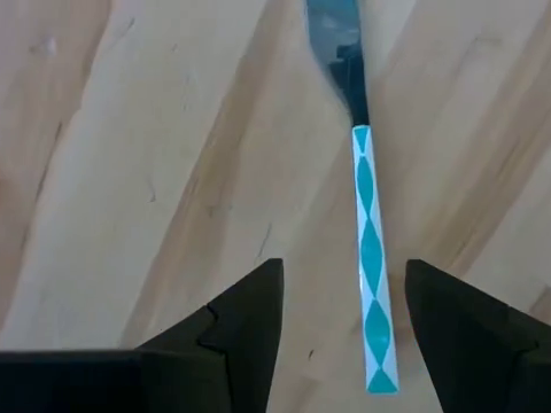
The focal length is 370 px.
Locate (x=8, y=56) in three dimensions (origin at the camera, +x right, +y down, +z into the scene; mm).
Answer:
(-88, -50, 132)

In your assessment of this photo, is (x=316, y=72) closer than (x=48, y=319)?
Yes

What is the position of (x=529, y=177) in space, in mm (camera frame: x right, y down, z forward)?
(108, -13, 148)

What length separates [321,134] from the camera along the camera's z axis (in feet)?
0.464

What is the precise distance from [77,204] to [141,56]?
0.198 ft

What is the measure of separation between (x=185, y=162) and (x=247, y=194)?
26 millimetres

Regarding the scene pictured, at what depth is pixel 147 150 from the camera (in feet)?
0.467

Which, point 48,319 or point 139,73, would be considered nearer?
point 139,73

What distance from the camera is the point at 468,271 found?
16.0cm

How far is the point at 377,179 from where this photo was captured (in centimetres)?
14.6

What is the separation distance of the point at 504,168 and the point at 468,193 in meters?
0.018

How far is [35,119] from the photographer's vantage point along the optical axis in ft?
0.455

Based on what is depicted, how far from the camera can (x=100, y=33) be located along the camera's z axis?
0.428 feet

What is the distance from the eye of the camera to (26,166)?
143 mm

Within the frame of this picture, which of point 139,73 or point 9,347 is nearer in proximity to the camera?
point 139,73

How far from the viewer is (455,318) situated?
0.074m

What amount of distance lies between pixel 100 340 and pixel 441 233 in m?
0.154

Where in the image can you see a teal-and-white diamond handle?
(370, 264)
